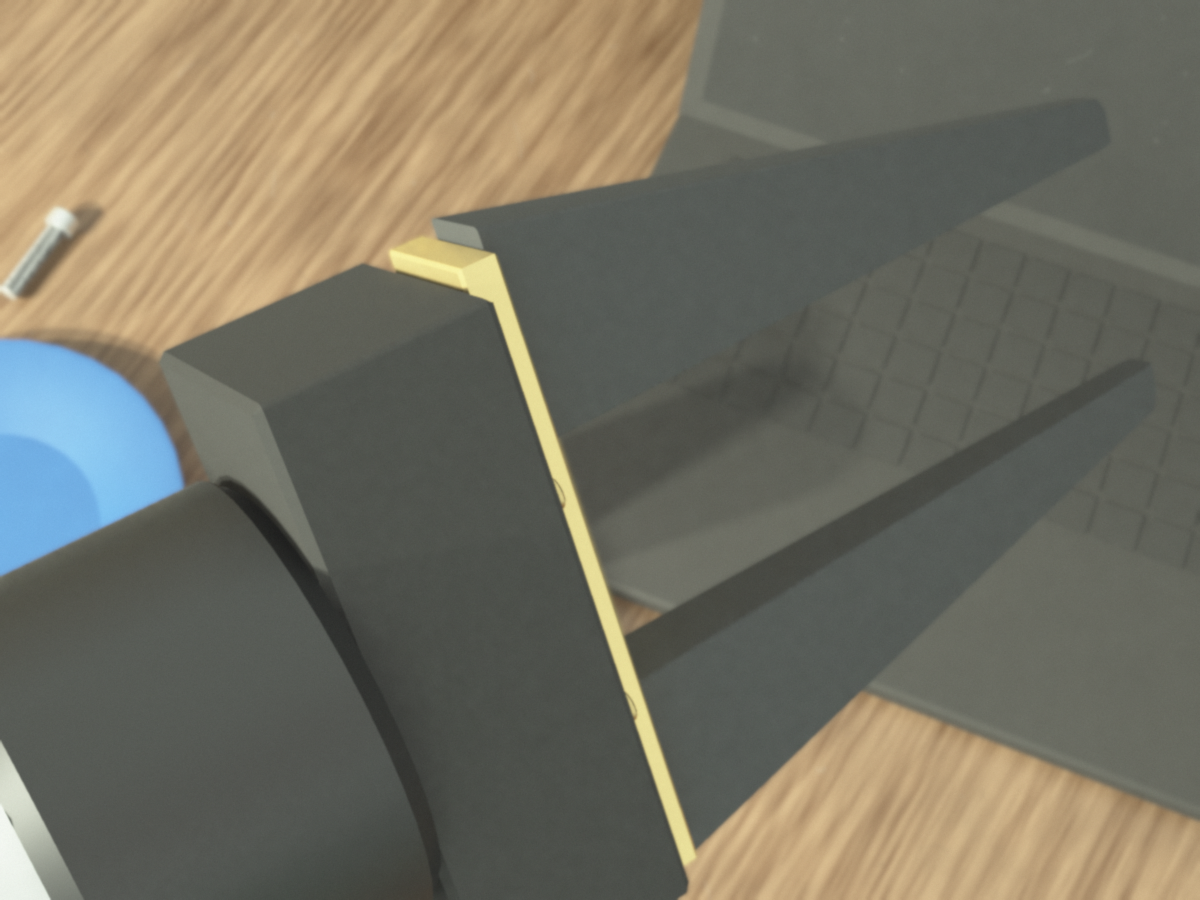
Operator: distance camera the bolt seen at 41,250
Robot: 71.9 centimetres.
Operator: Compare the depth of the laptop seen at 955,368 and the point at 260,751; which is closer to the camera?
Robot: The point at 260,751.
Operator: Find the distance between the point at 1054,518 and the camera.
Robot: 66.4 centimetres.
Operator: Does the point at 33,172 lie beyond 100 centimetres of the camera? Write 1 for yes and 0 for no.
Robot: 0
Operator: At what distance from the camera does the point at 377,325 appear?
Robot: 21.4 centimetres.
